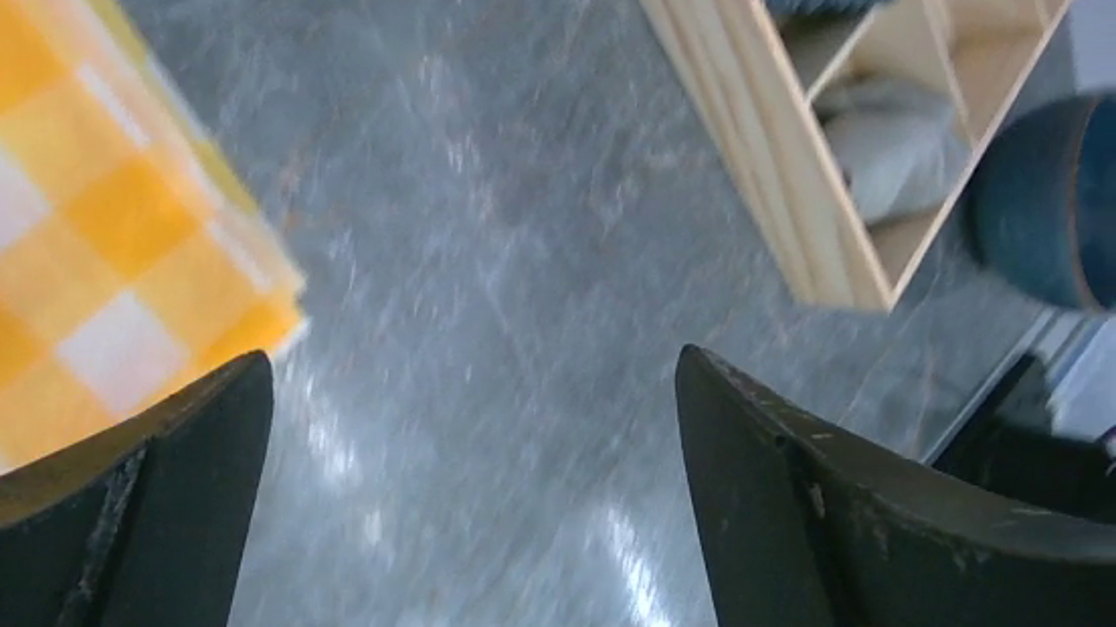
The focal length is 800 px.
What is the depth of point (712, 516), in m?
0.123
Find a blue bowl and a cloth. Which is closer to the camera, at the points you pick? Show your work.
Blue bowl: pixel (1046, 178), depth ≈ 44.7 cm
Cloth: pixel (49, 253), depth ≈ 20.3 cm
Comparison: 20.3 < 44.7
Closer: cloth
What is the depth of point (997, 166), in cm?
47.7
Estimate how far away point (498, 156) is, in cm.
29.1
